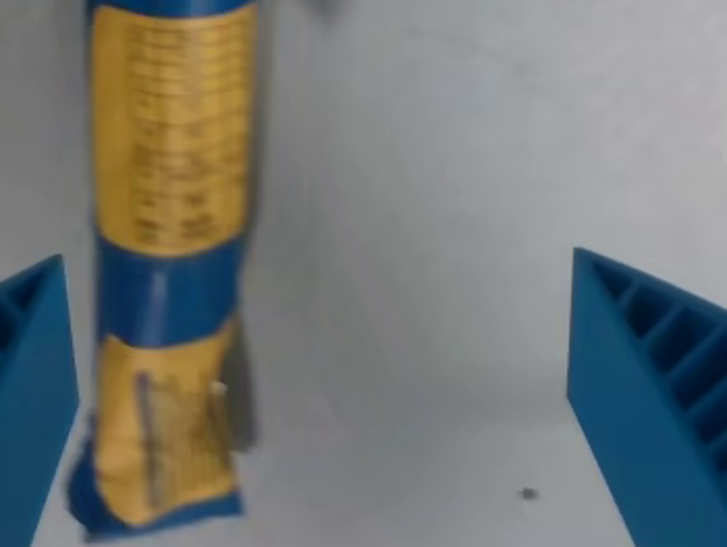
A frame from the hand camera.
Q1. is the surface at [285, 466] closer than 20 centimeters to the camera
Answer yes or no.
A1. no

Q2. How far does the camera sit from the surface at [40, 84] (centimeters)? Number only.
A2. 27.6

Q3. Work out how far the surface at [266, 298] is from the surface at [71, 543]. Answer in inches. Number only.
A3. 3.5

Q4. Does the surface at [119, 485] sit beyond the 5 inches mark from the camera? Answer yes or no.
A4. yes

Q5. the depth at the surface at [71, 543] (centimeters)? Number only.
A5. 32.8

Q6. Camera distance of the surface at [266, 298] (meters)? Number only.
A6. 0.301

